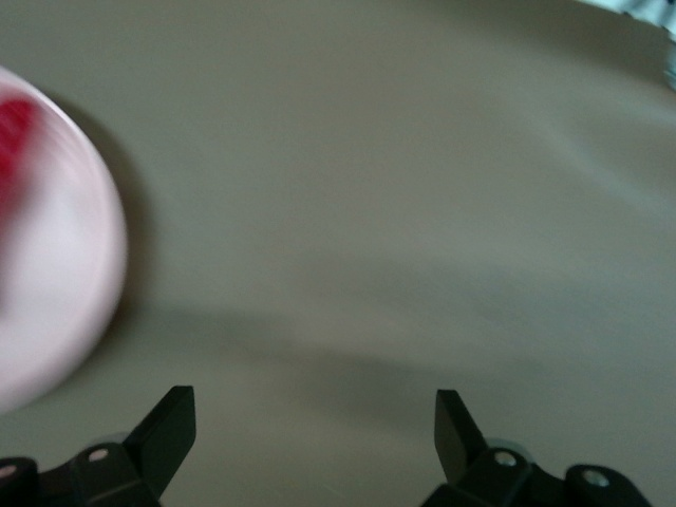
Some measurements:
Question: What's the camera depth reading for the surface at x=35, y=33? Tell me briefly.
Answer: 250 millimetres, roughly.

Question: For my depth test, please say which of the surface at x=512, y=340 and the surface at x=86, y=195 is the farther object. Answer in a sentence.
Answer: The farther one is the surface at x=512, y=340.

Question: Distance of the surface at x=186, y=329 from the lens? Answer in a sentence.
Answer: The camera is 262 millimetres from the surface at x=186, y=329.

Question: What distance is the surface at x=484, y=450 from the camera at? Tell me briefly.
Answer: Around 112 millimetres.

Question: Distance of the surface at x=341, y=393 from the lens? Answer in a sentence.
Answer: The camera is 273 millimetres from the surface at x=341, y=393.

Question: How far away from the viewer does the surface at x=581, y=471 sit? Tell me briefly.
Answer: Depth: 98 millimetres.

